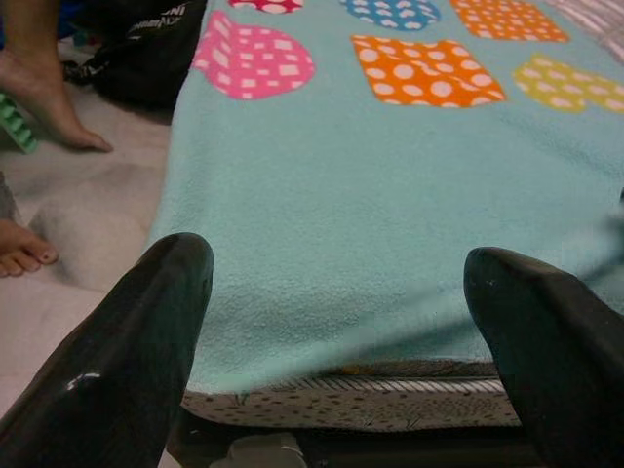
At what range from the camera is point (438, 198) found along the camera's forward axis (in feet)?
0.872

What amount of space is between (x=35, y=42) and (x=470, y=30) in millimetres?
785

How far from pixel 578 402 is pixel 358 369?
0.619 feet

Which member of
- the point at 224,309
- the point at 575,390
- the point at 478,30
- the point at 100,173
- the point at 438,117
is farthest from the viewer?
the point at 100,173

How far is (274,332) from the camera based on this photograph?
21.0 cm

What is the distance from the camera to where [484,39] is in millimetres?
466

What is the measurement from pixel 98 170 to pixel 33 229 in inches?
6.88

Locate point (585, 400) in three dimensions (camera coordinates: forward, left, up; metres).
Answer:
(0.061, -0.042, -0.026)

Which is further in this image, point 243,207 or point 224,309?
point 243,207

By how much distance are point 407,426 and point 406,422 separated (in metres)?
0.015

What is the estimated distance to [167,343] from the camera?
7.2cm

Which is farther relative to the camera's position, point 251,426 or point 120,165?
point 120,165

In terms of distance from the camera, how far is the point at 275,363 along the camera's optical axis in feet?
0.695

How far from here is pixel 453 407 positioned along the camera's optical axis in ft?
0.981

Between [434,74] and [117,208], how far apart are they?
66.4cm

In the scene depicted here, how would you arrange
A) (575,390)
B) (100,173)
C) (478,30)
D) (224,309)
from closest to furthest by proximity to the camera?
1. (575,390)
2. (224,309)
3. (478,30)
4. (100,173)

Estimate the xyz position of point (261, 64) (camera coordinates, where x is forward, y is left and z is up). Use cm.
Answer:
(35.9, 4.9, 15.3)

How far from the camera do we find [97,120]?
3.038ft

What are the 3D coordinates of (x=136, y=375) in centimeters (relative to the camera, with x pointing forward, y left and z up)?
(6.1, 2.8, -2.2)

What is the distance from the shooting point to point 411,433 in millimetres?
384

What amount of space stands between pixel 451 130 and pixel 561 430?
0.961 ft

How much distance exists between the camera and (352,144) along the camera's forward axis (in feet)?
0.969

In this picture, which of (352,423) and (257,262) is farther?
(352,423)
